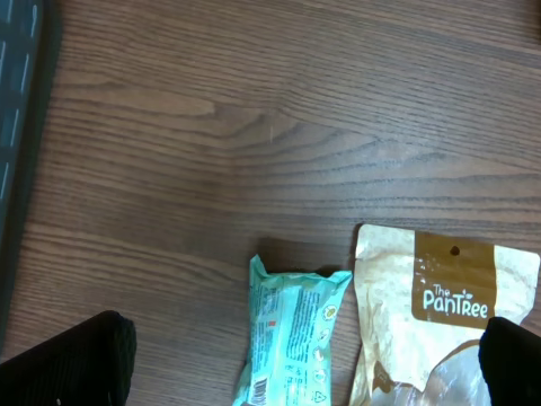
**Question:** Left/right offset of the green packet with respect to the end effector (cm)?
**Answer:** 0.7 centimetres left

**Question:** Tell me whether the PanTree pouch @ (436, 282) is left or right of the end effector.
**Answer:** right

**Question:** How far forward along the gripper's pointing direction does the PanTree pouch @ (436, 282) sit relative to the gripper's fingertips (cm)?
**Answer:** 15.0 centimetres

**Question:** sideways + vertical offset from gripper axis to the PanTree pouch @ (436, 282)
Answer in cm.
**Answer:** 10.0 centimetres right, then 10.2 centimetres down

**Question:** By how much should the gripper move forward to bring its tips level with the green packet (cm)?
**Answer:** 13.9 centimetres

